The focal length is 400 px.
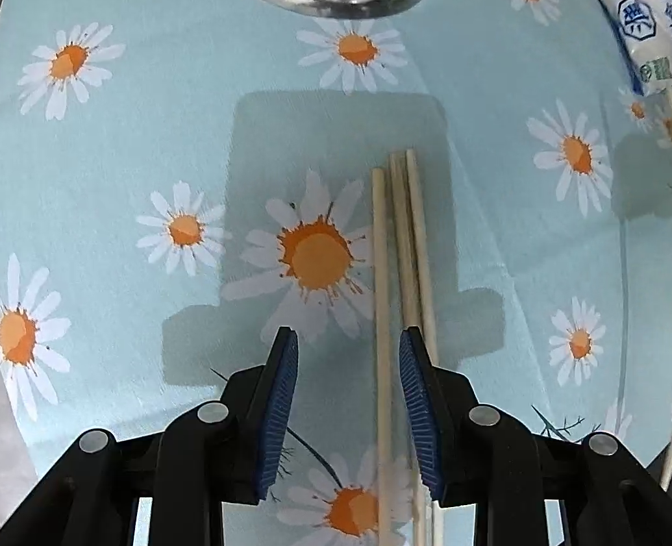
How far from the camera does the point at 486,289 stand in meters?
0.166

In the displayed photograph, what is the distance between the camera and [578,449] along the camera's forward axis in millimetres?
70

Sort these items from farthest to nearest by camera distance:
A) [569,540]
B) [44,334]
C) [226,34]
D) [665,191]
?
[665,191]
[226,34]
[44,334]
[569,540]

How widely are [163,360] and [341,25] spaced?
0.176 m

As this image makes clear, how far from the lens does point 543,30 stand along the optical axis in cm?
20.2

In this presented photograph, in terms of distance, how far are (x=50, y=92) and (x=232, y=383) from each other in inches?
6.64

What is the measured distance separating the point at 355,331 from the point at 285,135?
0.282ft

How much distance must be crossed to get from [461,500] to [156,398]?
0.379 ft

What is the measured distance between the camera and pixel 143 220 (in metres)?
0.147

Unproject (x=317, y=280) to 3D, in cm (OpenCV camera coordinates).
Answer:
(-0.7, 0.3, 15.5)

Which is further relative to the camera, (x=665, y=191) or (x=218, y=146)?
(x=665, y=191)

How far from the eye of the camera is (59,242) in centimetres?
13.9

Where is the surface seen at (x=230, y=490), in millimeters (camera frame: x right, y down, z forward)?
(-21, 44, 70)

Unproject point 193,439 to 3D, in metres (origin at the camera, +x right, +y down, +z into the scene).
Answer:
(-0.029, 0.034, 0.073)

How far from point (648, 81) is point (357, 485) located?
0.328 m

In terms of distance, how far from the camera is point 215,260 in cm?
15.0

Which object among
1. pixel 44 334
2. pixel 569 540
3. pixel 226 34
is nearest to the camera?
pixel 569 540

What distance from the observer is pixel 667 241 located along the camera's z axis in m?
0.193

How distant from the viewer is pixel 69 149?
14.5cm

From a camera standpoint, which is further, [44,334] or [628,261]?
[628,261]

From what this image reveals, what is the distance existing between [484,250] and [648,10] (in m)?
0.262

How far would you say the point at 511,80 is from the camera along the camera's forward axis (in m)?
0.188

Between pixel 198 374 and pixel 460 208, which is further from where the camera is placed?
pixel 460 208
